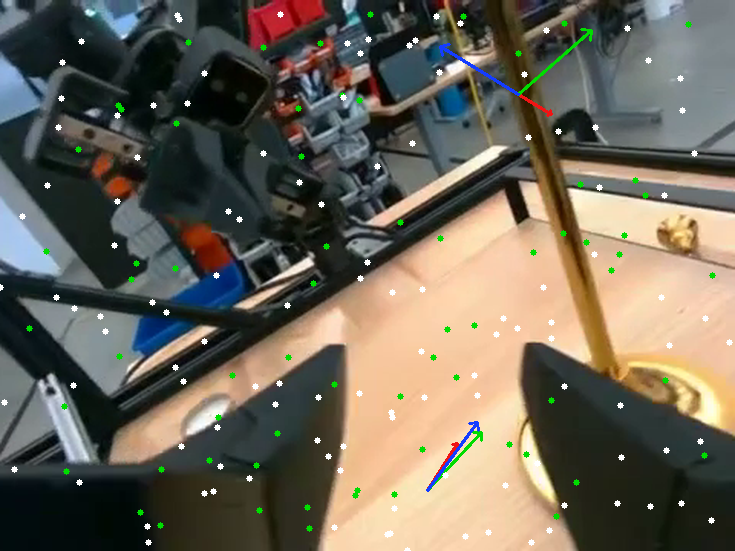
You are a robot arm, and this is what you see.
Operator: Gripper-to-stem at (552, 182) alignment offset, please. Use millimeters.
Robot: The planar move that aligns the end effector with the stem at (552, 182) is 29 millimetres to the right and 36 millimetres up.
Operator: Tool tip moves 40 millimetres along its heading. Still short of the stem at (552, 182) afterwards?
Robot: nope
